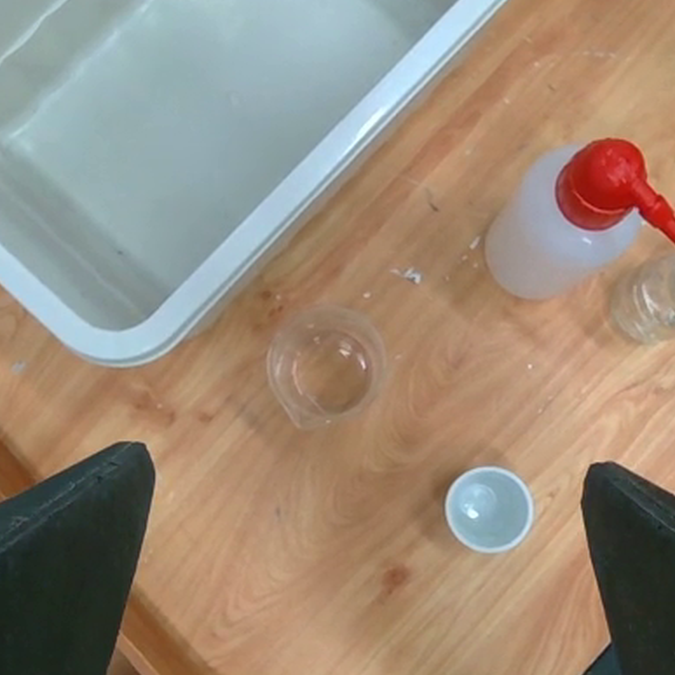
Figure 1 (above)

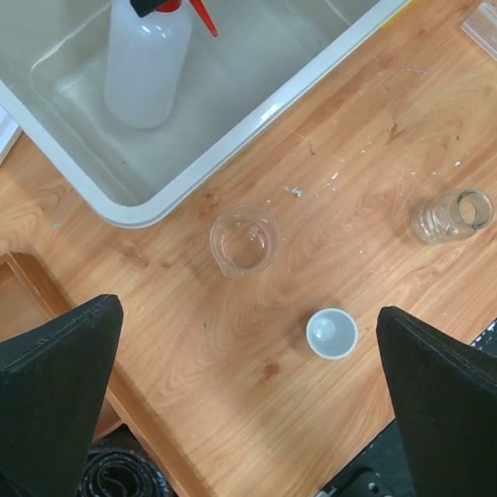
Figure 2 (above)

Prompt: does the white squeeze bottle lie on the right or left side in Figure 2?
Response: left

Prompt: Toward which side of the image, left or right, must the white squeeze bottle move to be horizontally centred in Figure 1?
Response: left

